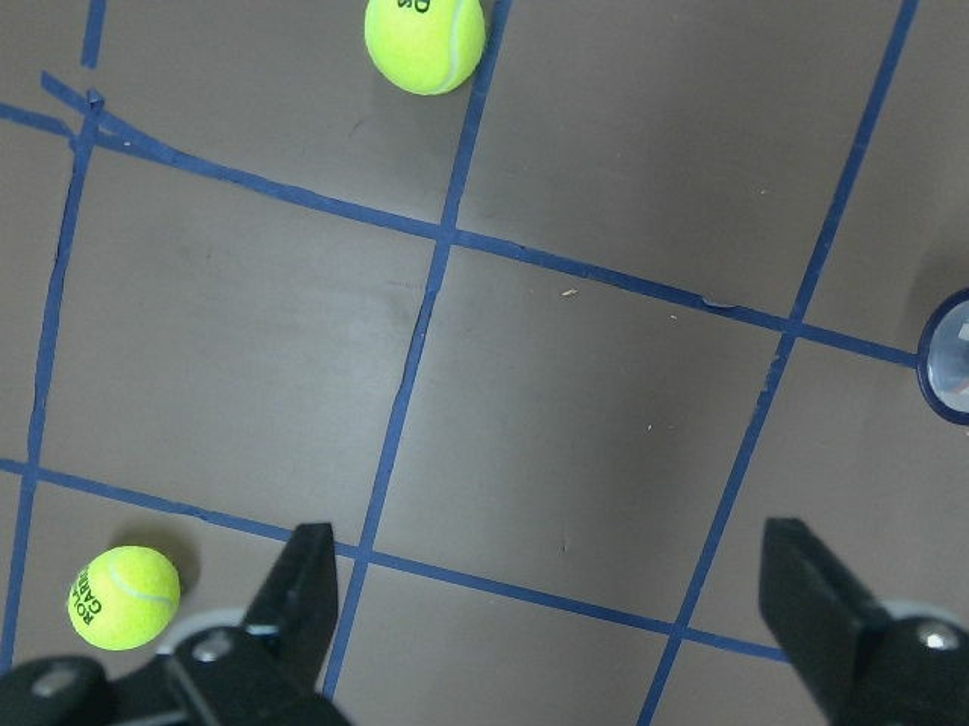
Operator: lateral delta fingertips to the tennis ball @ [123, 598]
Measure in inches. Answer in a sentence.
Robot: Compared with the fingertips, the tennis ball @ [123, 598] sits off to the side by 10.1 inches to the left.
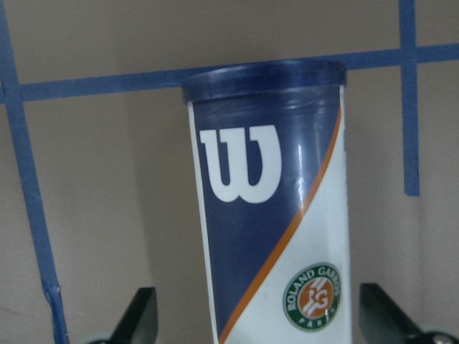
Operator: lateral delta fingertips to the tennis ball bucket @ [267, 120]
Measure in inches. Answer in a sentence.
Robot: Compared with the fingertips, the tennis ball bucket sits off to the side by 0.1 inches to the right.
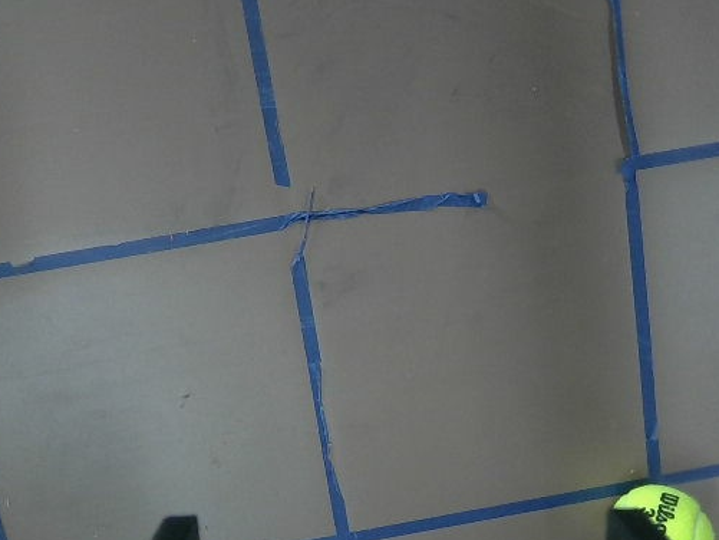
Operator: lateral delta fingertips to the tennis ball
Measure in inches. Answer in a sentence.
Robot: Compared with the fingertips, the tennis ball sits off to the side by 8.0 inches to the right.
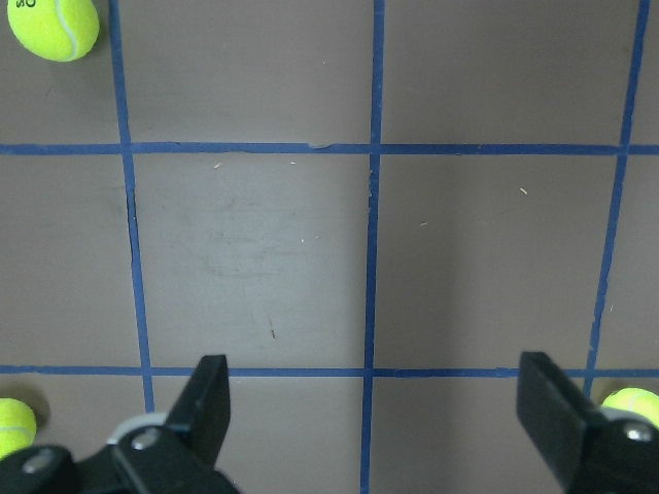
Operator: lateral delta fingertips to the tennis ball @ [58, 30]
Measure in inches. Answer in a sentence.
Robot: Compared with the fingertips, the tennis ball @ [58, 30] sits off to the side by 9.6 inches to the left.
